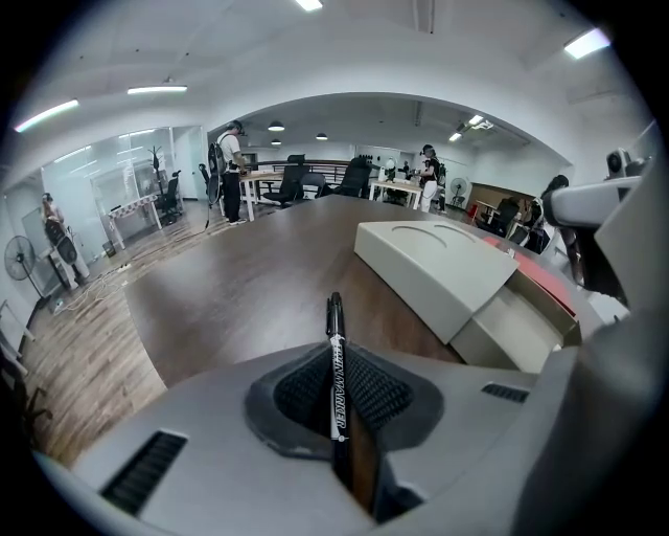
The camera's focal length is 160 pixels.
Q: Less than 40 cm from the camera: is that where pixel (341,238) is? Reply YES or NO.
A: YES
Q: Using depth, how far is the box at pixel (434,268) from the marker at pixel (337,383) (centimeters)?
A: Approximately 12.8 cm.
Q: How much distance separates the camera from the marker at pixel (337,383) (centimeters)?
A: The camera is 8.2 cm from the marker at pixel (337,383).
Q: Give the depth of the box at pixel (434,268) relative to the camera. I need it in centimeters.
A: Approximately 13.6 cm.
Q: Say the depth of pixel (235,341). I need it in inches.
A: Maybe 4.5 in.
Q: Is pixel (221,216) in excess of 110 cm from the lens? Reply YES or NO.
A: YES
